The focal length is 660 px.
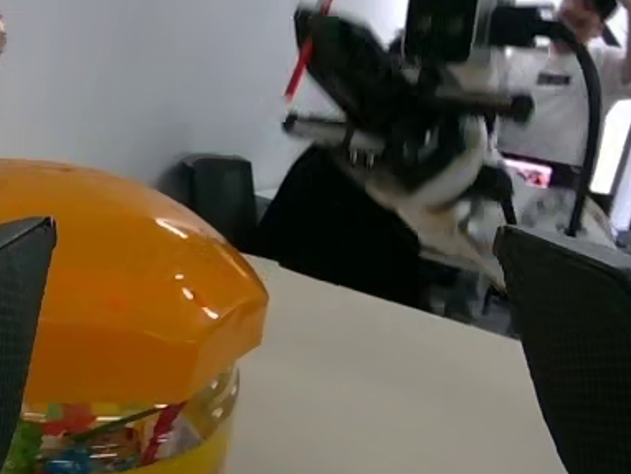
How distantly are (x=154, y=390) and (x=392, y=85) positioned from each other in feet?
0.70

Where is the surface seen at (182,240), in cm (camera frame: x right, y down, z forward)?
(-3.9, 0.1, 18.7)

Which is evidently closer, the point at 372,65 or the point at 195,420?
the point at 195,420

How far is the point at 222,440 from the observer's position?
0.19m

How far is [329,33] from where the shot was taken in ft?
0.96

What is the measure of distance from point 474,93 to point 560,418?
0.27 meters

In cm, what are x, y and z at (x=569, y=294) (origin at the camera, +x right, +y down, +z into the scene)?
(3.1, 0.7, 8.4)

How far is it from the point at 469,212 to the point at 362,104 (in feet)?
0.30

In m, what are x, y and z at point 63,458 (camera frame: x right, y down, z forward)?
(-0.060, 0.053, 0.150)

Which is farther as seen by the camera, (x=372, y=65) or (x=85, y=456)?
(x=372, y=65)

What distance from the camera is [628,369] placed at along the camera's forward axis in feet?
0.25

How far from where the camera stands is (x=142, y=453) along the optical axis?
0.16 m

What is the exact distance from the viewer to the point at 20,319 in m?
0.08

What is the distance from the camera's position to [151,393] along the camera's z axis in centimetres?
15.9

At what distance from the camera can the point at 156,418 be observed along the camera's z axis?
0.16 meters

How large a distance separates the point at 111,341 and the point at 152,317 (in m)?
0.01

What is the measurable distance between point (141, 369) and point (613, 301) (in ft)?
0.37

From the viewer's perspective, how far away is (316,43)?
0.977 feet

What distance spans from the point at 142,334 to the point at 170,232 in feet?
0.13

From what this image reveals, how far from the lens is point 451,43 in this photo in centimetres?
34.2
